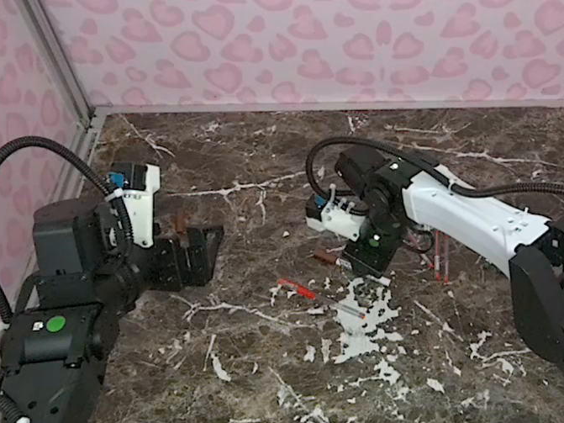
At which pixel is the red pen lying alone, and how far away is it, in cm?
(284, 282), 98.5 cm
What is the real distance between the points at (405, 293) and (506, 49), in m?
0.50
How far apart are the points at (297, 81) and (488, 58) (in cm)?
37.0
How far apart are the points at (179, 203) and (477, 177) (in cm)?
52.6
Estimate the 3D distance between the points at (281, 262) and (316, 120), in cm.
32.2
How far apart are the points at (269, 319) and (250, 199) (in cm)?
23.0
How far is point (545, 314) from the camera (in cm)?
60.8
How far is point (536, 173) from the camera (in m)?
1.12
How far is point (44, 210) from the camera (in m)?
0.60
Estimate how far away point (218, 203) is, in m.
1.09
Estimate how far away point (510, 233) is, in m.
0.65
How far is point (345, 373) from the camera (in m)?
0.90
